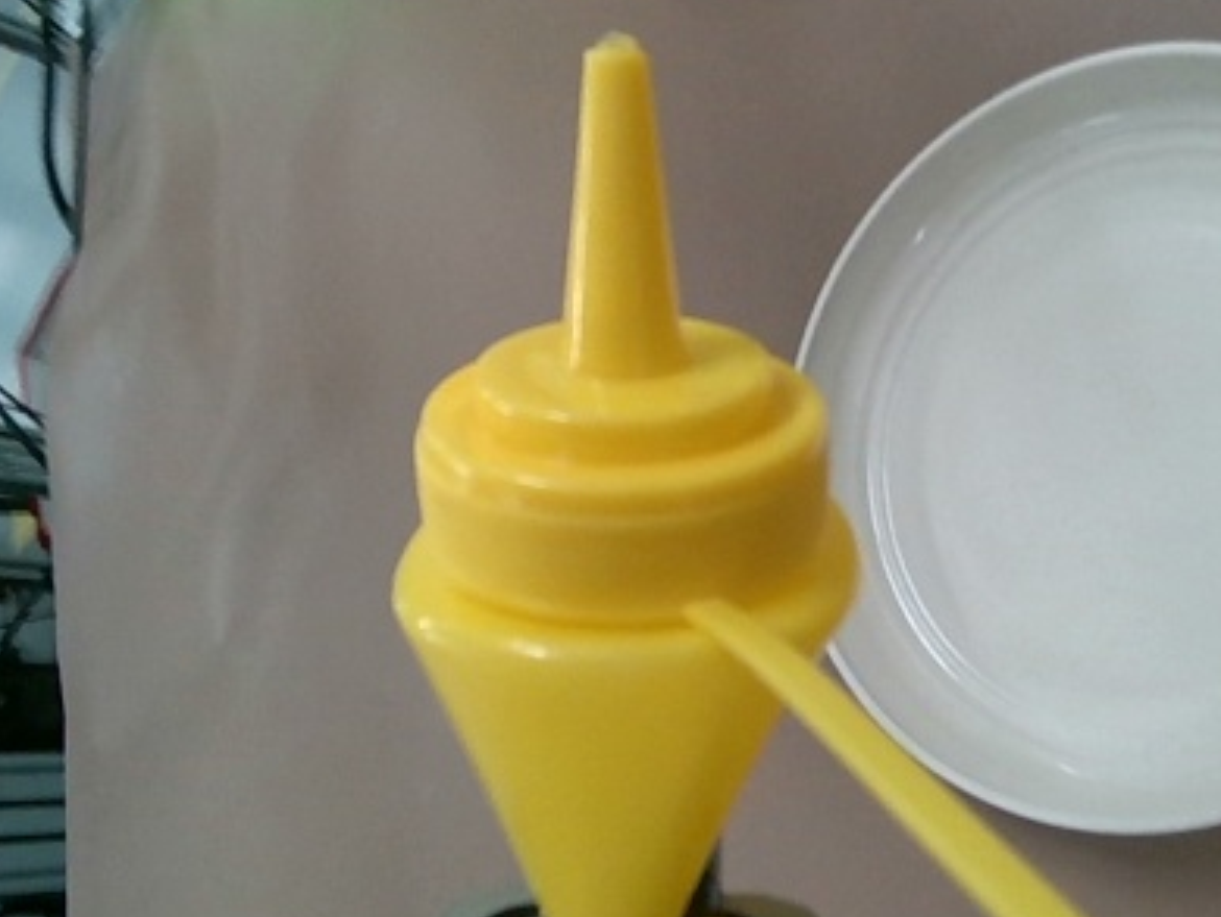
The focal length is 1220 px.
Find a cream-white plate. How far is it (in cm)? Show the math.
Pixel: (1172, 355)
Edges: (1135, 50), (1218, 822)
Size in pixels = √((1218 - 1135)² + (822 - 50)²) = 776 px
Real size ≈ 19.1 cm
Depth = focal length × real size / size in pixels = 1220 × 19.1 / 776 = 30.0 cm
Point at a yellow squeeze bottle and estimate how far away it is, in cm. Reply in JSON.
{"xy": [621, 467], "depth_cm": 10.1}
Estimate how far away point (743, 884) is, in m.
0.383
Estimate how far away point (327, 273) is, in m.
0.649
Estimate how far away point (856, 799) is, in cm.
36.1
